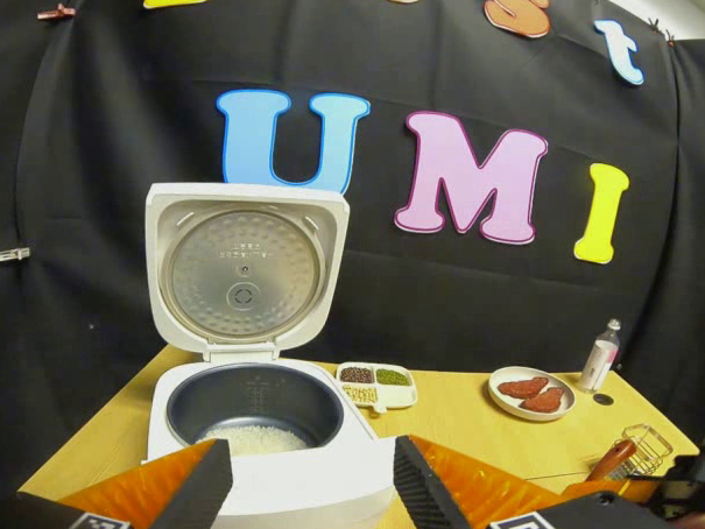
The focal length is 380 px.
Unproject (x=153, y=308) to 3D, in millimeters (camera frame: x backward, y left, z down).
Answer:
(-407, 243, 61)

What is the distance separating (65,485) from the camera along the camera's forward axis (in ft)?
0.968

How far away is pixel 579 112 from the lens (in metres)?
0.782

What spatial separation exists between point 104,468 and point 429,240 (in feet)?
2.583

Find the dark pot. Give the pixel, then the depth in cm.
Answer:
[254, 413], 48.6 cm

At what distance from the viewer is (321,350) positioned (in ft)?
2.784

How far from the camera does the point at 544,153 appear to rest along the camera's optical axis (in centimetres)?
80.0

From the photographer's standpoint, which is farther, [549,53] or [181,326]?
[549,53]

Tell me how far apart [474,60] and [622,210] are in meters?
0.618

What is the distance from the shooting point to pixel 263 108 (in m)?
0.720

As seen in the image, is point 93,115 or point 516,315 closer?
point 93,115

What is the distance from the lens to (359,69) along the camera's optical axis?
2.369 ft

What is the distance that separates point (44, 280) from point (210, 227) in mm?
662

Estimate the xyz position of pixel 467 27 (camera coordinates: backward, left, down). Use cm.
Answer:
(-71.4, -30.8, -66.1)

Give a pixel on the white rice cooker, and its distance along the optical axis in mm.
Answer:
(282, 488), 233 mm

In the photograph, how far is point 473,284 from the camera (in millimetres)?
852

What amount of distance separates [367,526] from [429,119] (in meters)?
0.824

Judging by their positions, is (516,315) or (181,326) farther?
(516,315)

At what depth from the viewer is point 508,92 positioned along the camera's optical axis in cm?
75.9
